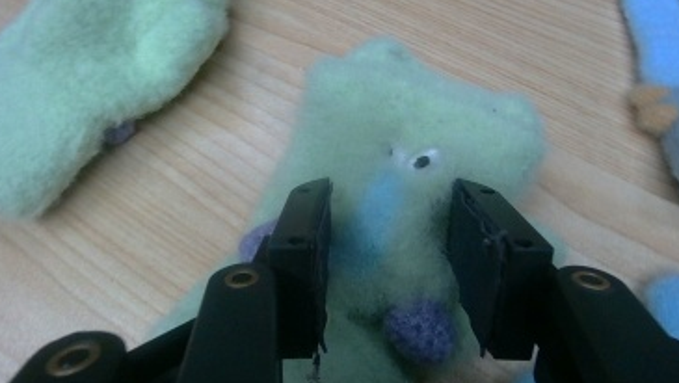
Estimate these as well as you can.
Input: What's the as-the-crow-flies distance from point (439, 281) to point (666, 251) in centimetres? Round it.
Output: Close to 8 cm.
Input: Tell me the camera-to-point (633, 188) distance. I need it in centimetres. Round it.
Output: That's 13 cm.
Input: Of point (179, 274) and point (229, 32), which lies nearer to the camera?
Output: Point (179, 274) is closest.
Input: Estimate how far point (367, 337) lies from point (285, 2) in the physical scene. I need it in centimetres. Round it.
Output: About 14 cm, straight-line.
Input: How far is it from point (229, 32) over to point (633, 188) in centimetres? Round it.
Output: ~15 cm
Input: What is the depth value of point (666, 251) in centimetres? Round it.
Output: That's 12 cm.
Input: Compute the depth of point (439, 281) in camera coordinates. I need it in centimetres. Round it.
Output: Roughly 9 cm.
